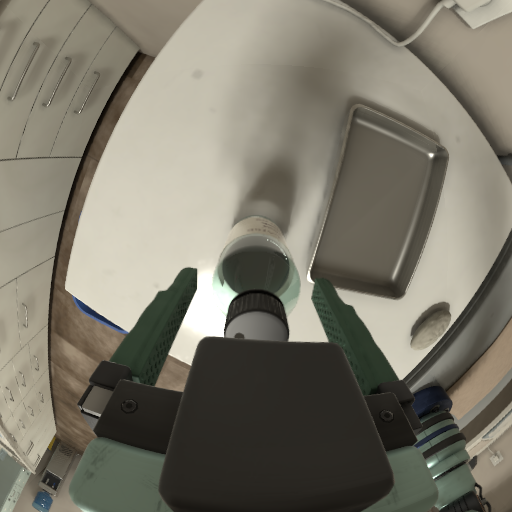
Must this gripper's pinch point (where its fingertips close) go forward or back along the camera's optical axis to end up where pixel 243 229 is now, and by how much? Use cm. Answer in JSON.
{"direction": "forward", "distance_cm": 3.2}

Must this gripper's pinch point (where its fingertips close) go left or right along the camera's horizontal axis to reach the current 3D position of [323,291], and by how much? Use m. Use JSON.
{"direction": "right", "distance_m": 0.042}

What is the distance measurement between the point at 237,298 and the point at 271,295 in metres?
0.018

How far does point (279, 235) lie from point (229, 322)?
0.364ft

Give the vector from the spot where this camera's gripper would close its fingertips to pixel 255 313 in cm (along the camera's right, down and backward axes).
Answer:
(0.0, 0.6, 6.0)

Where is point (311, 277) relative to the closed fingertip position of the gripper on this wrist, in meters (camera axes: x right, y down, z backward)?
(0.061, 0.004, -0.096)

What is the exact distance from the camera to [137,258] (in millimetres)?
281

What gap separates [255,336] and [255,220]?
5.36 inches

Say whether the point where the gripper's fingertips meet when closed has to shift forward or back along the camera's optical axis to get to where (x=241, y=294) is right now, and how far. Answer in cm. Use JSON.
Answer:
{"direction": "back", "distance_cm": 4.1}

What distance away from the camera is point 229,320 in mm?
110

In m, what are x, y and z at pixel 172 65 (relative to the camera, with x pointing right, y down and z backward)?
(-0.094, -0.215, -0.205)

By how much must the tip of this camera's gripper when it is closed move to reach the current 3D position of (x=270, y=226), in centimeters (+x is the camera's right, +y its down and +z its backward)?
(1.3, -4.6, -4.9)

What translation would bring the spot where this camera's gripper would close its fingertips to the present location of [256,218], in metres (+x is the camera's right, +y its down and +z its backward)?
(0.001, -0.056, -0.070)

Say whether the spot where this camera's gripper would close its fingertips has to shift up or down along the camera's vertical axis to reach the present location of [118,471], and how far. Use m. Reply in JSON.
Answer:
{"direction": "down", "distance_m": 0.024}

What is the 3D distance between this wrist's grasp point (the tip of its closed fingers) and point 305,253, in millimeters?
128

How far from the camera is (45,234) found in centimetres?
91.0

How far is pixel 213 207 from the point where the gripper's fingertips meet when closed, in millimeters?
128

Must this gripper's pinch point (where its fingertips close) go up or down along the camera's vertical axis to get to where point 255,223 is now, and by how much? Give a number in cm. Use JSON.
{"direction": "up", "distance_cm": 4.8}

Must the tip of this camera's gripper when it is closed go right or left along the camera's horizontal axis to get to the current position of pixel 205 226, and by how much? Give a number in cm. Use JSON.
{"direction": "left", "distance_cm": 5.7}

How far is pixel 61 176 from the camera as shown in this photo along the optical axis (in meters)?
0.836
